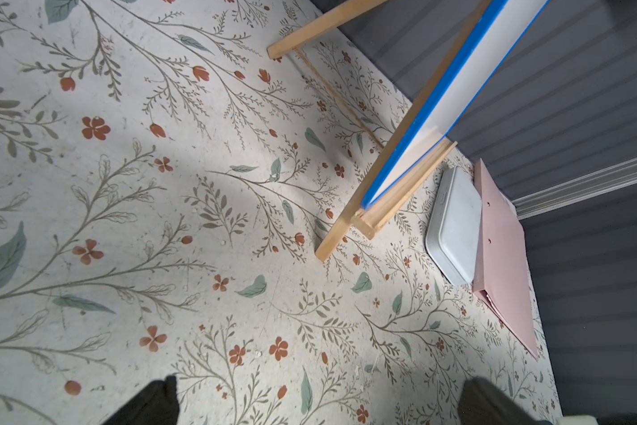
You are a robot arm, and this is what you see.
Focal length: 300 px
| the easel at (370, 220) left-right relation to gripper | Right |
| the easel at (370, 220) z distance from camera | 23 cm |
